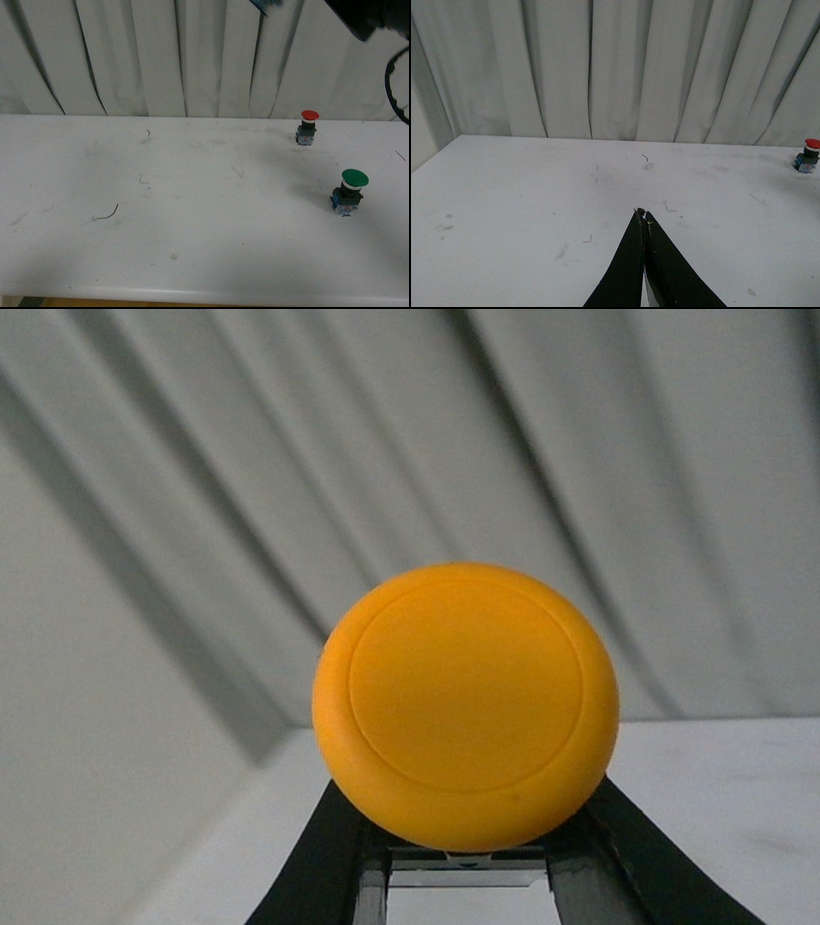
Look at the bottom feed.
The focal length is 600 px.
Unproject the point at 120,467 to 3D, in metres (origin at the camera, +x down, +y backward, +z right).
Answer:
(-0.170, -0.659, -0.327)

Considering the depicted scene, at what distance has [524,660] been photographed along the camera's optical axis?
0.07 m

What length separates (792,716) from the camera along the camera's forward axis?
1.560ft

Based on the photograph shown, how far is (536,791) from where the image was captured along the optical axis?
0.214 feet

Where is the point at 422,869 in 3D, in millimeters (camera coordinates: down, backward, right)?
(34, -81, 2)

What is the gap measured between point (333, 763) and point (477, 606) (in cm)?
2.6

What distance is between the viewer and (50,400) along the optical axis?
0.64 meters

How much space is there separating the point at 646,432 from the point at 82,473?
627mm

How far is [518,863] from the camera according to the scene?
0.09m

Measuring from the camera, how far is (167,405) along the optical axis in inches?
22.06

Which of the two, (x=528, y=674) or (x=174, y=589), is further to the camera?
(x=174, y=589)

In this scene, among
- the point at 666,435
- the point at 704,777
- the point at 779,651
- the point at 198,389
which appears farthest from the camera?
the point at 198,389

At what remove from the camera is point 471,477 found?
1.456 ft

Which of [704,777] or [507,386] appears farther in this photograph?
[704,777]

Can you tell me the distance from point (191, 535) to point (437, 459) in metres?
0.36

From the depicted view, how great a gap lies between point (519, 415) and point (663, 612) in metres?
0.18

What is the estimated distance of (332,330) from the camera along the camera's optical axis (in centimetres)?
41.8

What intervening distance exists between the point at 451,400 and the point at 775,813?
368mm

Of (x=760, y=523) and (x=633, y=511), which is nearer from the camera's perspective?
(x=760, y=523)

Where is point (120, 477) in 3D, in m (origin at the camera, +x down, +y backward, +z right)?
(-0.161, -0.670, -0.333)

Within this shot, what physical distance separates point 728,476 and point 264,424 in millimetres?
361

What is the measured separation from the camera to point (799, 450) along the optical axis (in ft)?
1.10

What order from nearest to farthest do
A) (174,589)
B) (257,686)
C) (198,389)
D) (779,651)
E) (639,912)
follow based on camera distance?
1. (639,912)
2. (779,651)
3. (198,389)
4. (174,589)
5. (257,686)
